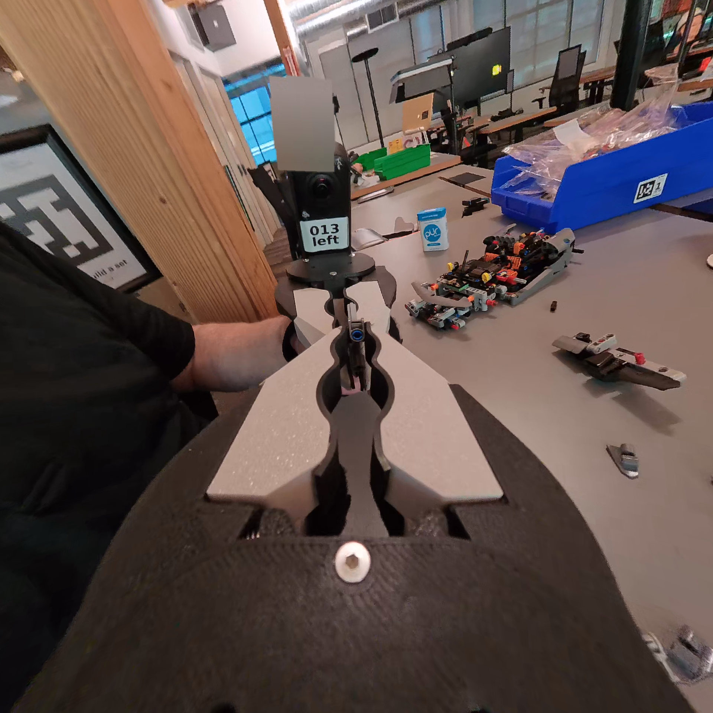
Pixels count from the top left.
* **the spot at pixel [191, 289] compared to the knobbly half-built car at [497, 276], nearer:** knobbly half-built car at [497, 276]
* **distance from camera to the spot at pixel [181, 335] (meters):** 0.39
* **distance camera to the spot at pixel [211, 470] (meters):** 0.07
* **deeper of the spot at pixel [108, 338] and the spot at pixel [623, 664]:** spot at pixel [108, 338]
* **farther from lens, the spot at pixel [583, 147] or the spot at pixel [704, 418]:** spot at pixel [583, 147]
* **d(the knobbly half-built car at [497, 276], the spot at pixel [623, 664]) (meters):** 0.39
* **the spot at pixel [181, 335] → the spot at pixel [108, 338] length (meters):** 0.11
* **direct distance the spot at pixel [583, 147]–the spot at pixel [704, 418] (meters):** 0.50
